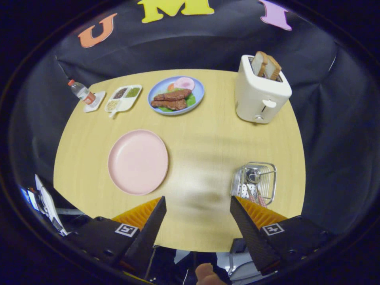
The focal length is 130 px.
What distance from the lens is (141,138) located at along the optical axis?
38.7 centimetres

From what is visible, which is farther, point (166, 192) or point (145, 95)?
point (145, 95)

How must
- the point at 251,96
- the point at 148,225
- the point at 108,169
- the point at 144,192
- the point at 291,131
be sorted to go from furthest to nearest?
the point at 291,131 > the point at 108,169 > the point at 144,192 > the point at 251,96 > the point at 148,225

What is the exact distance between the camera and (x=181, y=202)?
0.31 m

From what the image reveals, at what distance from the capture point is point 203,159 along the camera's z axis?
0.36m

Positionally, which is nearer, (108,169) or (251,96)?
(251,96)

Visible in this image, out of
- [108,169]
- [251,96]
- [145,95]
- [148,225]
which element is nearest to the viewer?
[148,225]

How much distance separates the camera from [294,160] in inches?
12.48

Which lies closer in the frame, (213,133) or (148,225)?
(148,225)

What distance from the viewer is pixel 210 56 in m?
0.51

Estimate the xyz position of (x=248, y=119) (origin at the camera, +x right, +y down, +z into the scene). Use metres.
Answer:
(0.184, -0.087, 0.370)

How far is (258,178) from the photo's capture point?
29.7 cm

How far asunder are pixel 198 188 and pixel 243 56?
50.5cm

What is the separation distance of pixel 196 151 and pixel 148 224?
297 millimetres

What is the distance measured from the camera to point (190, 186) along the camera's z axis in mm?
329

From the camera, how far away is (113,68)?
56.7 cm

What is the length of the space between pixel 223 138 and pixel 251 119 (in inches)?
4.53

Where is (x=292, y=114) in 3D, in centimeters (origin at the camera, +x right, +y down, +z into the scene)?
(41.7, -13.9, 38.4)

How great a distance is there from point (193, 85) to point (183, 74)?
13.3 centimetres

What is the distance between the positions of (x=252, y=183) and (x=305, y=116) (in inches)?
31.37

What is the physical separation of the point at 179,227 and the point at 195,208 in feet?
0.28

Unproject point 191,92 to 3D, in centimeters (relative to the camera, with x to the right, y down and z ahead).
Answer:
(0.2, -20.9, 42.8)

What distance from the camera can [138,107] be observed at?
0.45 m
